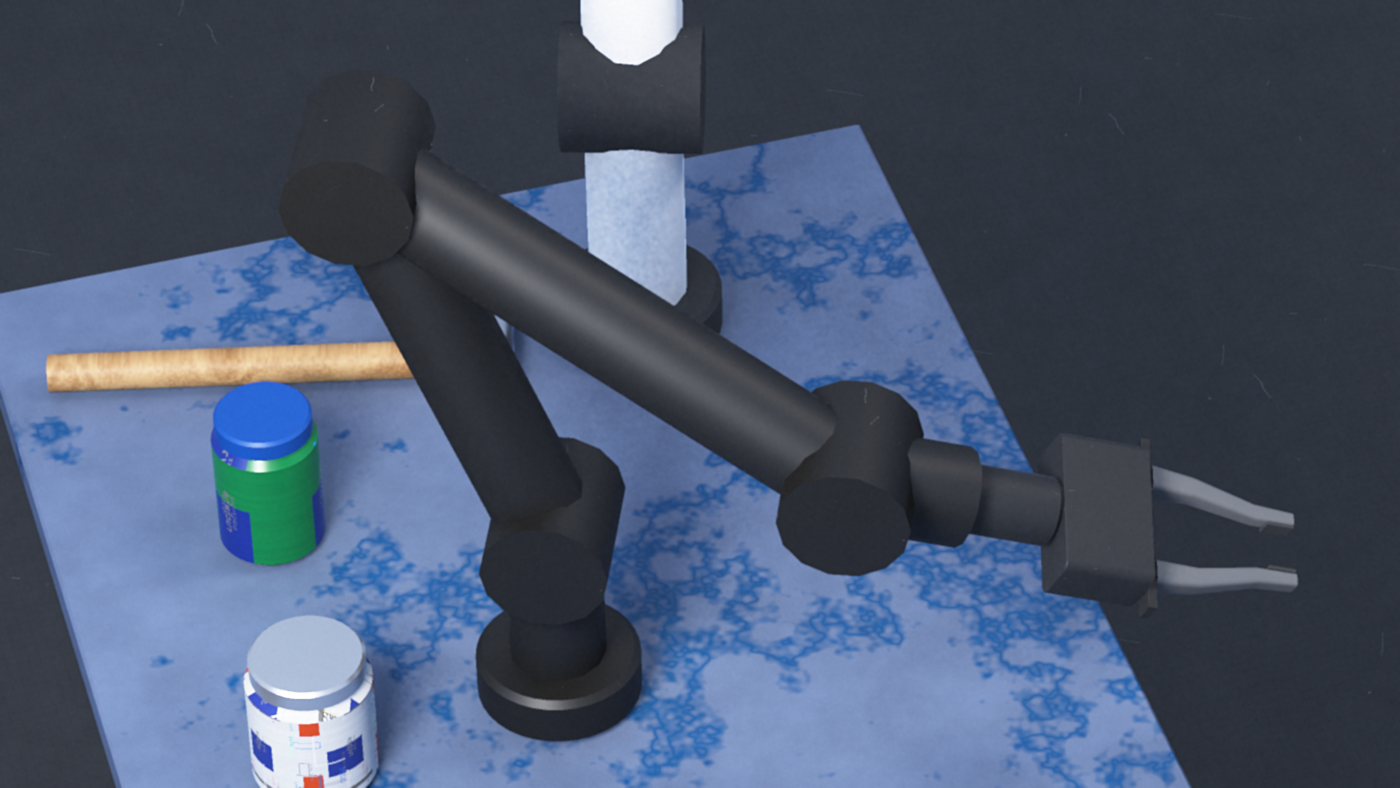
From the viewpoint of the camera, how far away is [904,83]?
5153 millimetres

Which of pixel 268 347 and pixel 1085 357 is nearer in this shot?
pixel 268 347

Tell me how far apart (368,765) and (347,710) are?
0.058 meters

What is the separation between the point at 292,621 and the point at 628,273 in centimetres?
40.4

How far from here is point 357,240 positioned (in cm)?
330.3

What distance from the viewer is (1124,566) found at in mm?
3364

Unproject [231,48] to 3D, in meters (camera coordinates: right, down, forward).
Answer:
(-0.421, -0.310, 5.208)

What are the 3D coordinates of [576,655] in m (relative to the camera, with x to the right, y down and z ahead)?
(-0.075, 0.159, 3.525)

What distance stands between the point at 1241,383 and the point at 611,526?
1.457m

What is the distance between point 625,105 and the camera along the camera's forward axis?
3.666 meters

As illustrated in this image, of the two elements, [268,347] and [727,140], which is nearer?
[268,347]

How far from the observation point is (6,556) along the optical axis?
15.451 feet

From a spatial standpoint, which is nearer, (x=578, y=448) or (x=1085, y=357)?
(x=578, y=448)

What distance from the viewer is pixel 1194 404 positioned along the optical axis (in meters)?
4.824

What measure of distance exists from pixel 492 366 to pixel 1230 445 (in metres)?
1.506

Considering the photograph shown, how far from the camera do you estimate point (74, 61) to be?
17.054ft

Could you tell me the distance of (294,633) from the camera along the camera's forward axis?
348.1cm
